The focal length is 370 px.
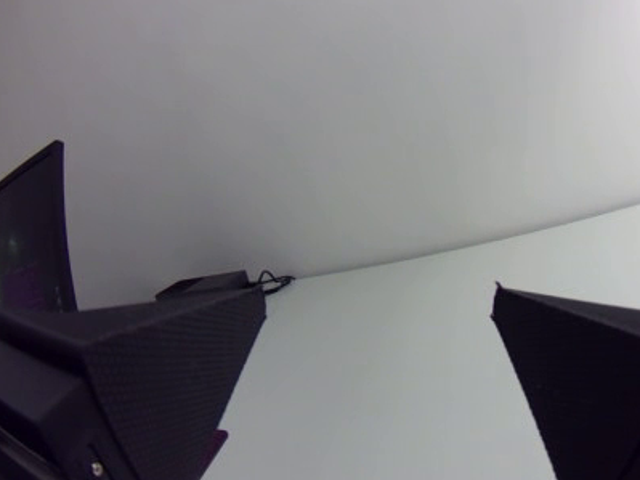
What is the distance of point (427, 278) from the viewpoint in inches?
25.69

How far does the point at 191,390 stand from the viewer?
7.6 centimetres

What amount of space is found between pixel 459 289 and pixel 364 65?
19.33 inches

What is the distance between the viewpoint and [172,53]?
0.826 m

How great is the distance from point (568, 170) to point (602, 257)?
0.264m

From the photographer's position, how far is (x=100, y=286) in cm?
116.8

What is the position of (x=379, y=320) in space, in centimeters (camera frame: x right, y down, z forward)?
(8.9, 12.5, 55.3)

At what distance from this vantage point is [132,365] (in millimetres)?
58

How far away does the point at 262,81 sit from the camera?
775 millimetres

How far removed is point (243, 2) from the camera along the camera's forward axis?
732 mm

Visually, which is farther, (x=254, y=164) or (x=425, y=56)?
(x=254, y=164)

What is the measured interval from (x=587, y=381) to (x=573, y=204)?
0.779 meters

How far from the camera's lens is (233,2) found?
0.738 m

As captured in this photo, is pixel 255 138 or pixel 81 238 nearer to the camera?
pixel 255 138

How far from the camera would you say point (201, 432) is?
78mm

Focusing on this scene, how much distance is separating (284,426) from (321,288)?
427mm

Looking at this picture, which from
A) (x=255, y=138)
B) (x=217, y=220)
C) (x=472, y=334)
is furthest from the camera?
(x=217, y=220)

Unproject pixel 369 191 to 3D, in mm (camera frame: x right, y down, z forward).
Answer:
(107, -104, 780)

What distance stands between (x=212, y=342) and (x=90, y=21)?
52.28 inches

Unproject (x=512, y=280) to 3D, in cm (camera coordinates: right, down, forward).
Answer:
(30.3, 7.0, 52.2)

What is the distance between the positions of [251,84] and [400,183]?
1.362ft

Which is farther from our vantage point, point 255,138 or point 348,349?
point 255,138

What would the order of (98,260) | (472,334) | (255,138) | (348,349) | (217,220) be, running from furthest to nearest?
(98,260)
(217,220)
(255,138)
(348,349)
(472,334)
